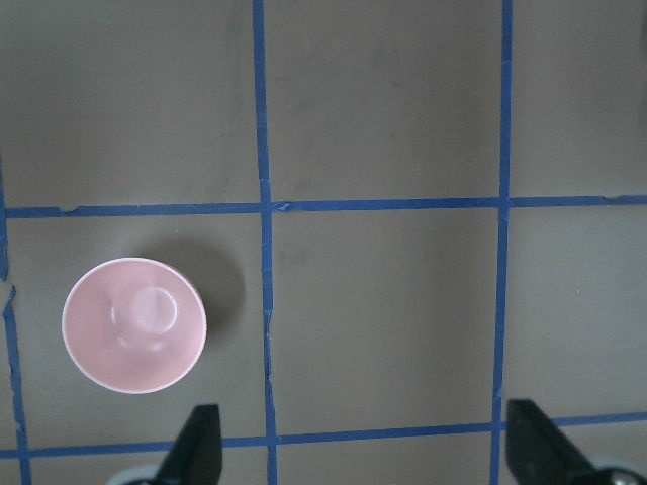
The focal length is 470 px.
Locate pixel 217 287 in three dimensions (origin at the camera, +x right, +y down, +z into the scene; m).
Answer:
(-0.104, 0.042, 0.457)

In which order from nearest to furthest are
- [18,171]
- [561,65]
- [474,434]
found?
1. [18,171]
2. [561,65]
3. [474,434]

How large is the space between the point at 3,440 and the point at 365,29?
0.53m

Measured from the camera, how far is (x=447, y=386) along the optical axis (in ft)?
1.60

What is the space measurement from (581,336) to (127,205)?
1.570ft

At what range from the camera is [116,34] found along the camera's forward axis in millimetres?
419

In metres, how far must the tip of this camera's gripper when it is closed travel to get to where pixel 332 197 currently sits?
0.31

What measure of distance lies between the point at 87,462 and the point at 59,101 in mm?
351

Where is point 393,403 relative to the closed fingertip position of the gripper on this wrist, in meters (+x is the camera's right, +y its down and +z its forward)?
(0.059, 0.107, 0.326)

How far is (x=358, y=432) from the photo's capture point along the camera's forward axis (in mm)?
487

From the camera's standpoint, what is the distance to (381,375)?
1.577 feet

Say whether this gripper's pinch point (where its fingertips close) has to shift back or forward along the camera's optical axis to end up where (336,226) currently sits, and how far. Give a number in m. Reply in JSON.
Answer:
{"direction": "forward", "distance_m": 0.297}

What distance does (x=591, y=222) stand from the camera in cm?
47.9

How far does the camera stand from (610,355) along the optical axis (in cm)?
50.0

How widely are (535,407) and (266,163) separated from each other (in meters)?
0.35

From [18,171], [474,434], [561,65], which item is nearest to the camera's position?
[18,171]

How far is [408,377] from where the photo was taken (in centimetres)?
48.4

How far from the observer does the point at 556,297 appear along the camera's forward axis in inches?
19.15

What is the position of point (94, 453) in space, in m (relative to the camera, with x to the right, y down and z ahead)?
(-0.230, 0.209, 0.467)

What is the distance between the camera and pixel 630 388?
50.7 centimetres

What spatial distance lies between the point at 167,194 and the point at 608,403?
51.0 centimetres

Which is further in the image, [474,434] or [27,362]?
[474,434]

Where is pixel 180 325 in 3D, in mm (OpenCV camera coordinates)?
(-138, 78, 448)

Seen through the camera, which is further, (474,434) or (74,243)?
(474,434)

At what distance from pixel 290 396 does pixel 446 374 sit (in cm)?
16.2

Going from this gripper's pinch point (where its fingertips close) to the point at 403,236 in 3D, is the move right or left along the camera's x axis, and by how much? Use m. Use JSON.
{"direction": "right", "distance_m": 0.066}
